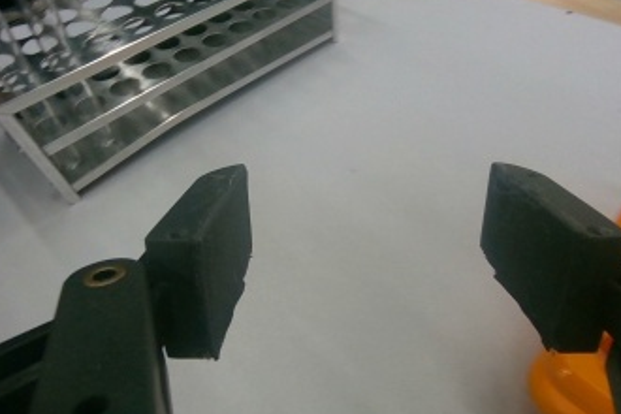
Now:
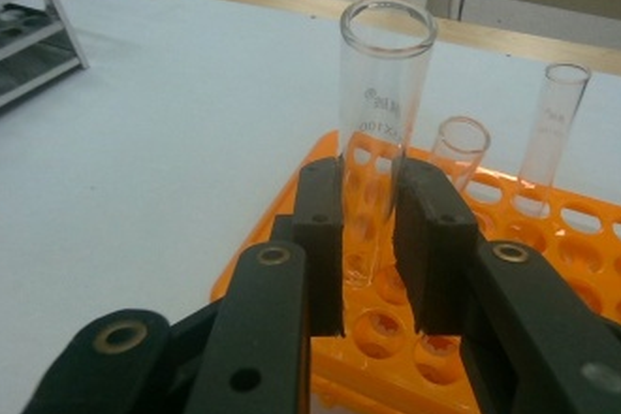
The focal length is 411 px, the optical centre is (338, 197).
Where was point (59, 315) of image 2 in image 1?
[333, 298]
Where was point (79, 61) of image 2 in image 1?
[332, 34]
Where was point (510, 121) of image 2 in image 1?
out of view
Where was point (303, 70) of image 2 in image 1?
[564, 75]
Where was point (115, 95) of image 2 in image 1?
[365, 74]
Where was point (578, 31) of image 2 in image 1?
out of view
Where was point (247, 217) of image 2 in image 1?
hidden
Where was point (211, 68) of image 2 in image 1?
[459, 58]
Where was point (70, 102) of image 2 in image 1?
[323, 75]
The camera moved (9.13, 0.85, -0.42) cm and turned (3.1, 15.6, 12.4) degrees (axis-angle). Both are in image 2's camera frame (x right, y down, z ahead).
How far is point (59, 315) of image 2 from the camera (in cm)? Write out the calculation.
In image 1: (333, 298)
Lens distortion: small
Without the rotation = (333, 298) rotated by (-3.1, -15.6, -12.4) degrees = (244, 337)
Shift in x = 244 − 59 = 185 px
Pixels from centre = 244 − 338 = -94 px
Depth = (focal length × move right − pixels from centre × move ahead) ÷ shift = (411 × 9.13 − (-94) × (-0.42)) ÷ 185 = (3752.43 − 39.48) ÷ 185 = 3712.95 ÷ 185 = 20.1 cm
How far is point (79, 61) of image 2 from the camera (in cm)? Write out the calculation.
In image 1: (332, 34)
Lens distortion: small
Without the rotation = (332, 34) rotated by (-3.1, -15.6, -12.4) degrees = (184, 69)
Shift in x = 184 − 79 = 105 px
Pixels from centre = 184 − 338 = -154 px
Depth = (focal length × move right − pixels from centre × move ahead) ÷ shift = (411 × 9.13 − (-154) × (-0.42)) ÷ 105 = (3752.43 − 64.68) ÷ 105 = 3687.75 ÷ 105 = 35.1 cm
